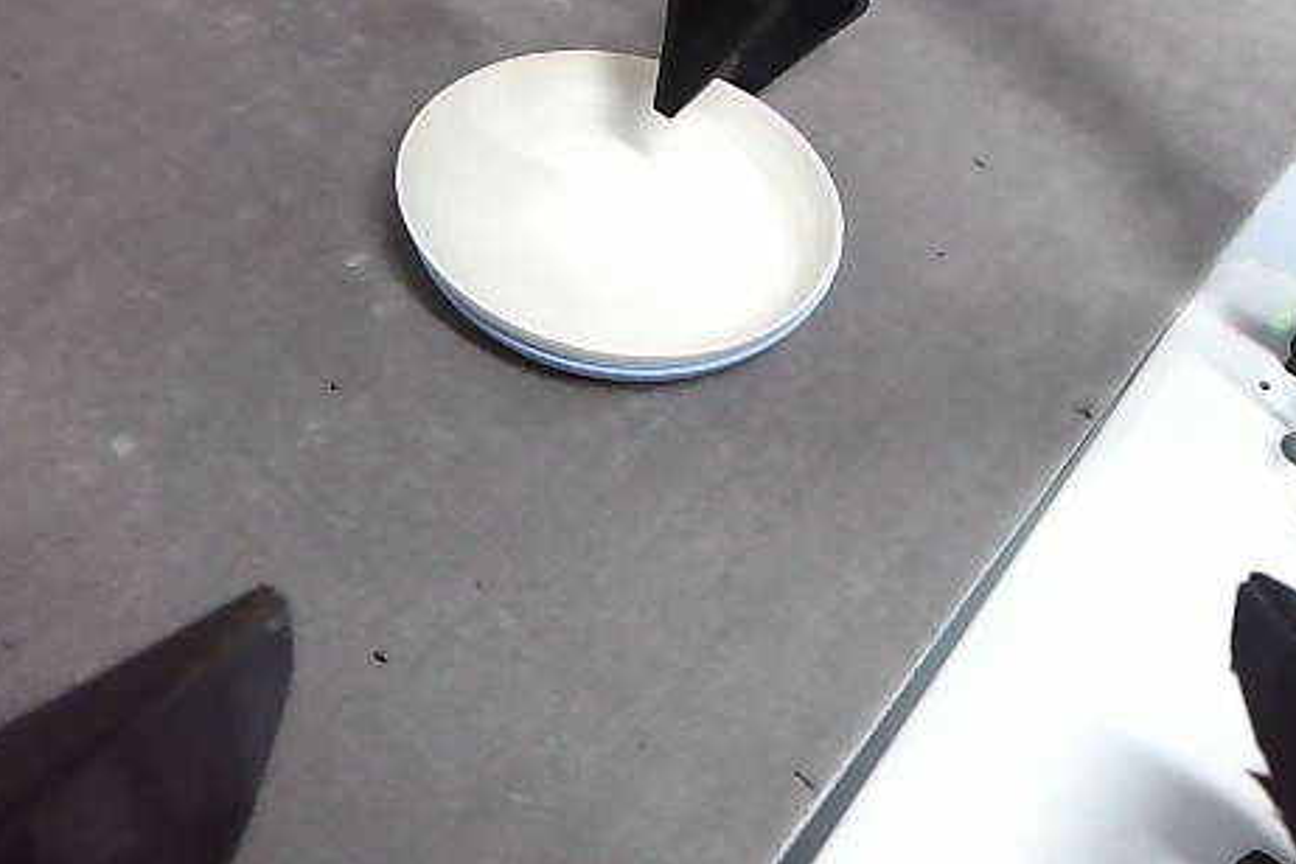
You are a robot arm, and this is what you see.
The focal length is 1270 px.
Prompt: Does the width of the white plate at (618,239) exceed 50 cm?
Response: No.

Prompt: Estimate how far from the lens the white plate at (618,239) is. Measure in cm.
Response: 59.2

